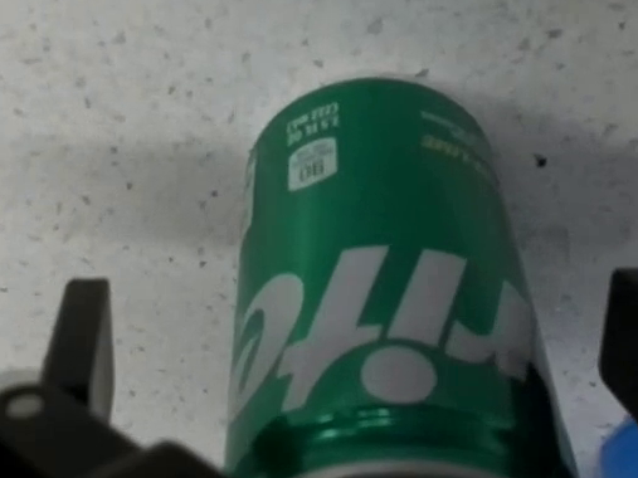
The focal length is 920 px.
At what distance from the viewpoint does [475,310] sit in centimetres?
15.9

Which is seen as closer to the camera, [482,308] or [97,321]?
[97,321]

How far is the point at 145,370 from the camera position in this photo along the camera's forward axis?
0.27m

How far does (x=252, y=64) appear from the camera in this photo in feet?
0.65

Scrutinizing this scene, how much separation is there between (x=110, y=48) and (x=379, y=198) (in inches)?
2.71

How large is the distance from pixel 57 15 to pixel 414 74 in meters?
0.08

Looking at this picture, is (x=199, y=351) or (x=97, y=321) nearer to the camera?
(x=97, y=321)

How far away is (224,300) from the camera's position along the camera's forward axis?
0.25 m

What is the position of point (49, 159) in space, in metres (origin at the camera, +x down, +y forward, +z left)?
(-0.019, 0.214, 0.064)

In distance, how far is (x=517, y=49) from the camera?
0.20 m

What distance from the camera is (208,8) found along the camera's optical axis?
18.9cm

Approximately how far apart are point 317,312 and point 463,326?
0.02 m

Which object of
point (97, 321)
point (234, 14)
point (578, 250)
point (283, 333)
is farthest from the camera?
point (578, 250)

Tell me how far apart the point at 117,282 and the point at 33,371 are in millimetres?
124

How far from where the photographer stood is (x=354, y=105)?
0.19 metres

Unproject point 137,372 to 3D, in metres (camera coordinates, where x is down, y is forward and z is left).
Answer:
(0.039, 0.267, 0.053)

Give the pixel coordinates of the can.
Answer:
(378,229)

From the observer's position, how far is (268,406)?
0.491 feet
